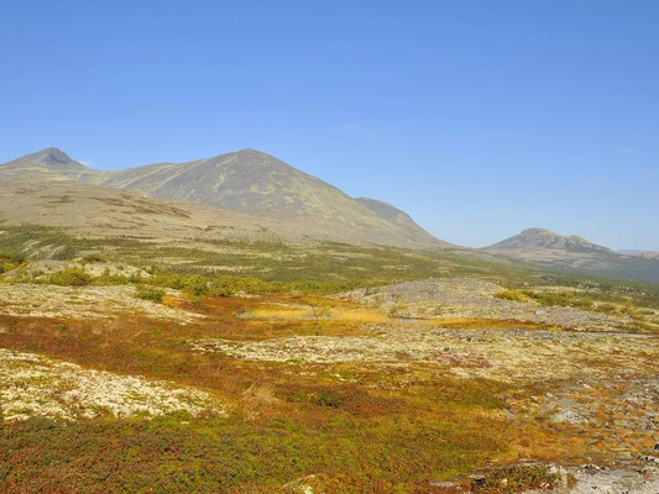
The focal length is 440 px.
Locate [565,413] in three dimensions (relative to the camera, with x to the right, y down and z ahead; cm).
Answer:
(1342, 947, 2480)

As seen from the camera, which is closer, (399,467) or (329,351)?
(399,467)

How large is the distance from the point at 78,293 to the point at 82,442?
4368 cm

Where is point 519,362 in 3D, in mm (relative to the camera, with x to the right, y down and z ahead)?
(16228, 9888, 37183)

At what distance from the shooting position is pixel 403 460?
1813 centimetres

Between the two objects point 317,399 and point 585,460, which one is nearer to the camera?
point 585,460

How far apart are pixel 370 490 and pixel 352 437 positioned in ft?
14.2

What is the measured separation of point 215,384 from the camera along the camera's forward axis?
2598 cm

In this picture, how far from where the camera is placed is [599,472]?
17.8 metres

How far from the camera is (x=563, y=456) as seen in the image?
19.6m

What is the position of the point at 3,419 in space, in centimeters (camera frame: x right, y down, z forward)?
(-1236, 655, 1644)

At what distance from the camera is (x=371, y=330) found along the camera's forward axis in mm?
54918

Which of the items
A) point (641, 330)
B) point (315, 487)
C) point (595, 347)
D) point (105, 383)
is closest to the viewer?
point (315, 487)

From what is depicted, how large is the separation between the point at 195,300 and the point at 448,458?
57.0 metres

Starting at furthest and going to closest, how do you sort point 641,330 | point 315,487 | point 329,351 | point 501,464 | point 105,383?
1. point 641,330
2. point 329,351
3. point 105,383
4. point 501,464
5. point 315,487

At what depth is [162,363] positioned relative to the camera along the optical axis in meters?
29.8

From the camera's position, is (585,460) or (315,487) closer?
(315,487)

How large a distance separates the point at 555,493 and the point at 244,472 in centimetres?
1136

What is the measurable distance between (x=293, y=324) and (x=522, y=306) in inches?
1739

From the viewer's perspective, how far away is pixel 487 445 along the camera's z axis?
20.5 meters

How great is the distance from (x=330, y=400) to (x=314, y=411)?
2006mm

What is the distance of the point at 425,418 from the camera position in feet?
76.4

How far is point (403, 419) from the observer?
22.7m
